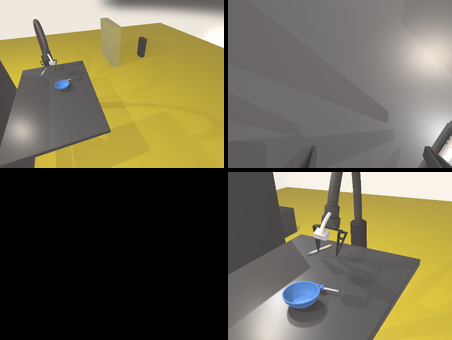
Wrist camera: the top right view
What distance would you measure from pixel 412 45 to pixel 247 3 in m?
0.121

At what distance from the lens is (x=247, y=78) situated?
0.431 feet

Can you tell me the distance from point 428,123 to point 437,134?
1.6 centimetres

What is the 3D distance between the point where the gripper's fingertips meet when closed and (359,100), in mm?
39

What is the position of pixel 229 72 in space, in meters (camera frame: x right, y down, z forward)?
(-0.079, -0.008, 0.129)

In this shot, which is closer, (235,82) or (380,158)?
(235,82)

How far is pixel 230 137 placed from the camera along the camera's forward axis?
0.142 m

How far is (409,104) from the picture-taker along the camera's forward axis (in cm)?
15.3

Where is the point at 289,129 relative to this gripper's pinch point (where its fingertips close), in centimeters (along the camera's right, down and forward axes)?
(-6.4, -1.4, 0.8)

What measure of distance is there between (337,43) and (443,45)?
0.084m

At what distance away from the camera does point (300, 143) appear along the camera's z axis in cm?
15.1

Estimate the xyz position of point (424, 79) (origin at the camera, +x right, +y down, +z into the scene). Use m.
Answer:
(0.069, -0.004, 0.149)

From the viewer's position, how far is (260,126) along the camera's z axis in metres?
0.143

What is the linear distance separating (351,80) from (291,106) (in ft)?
0.168

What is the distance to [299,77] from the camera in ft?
0.446

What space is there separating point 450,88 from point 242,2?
0.172m

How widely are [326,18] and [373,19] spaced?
34 mm

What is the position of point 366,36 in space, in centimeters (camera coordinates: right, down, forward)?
(2.0, -3.6, 13.4)

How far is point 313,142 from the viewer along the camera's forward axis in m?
0.152

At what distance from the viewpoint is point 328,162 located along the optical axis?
0.159 meters

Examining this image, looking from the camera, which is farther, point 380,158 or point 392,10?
point 380,158

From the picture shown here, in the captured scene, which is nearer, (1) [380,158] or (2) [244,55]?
(2) [244,55]

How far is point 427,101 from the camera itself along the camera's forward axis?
0.507ft
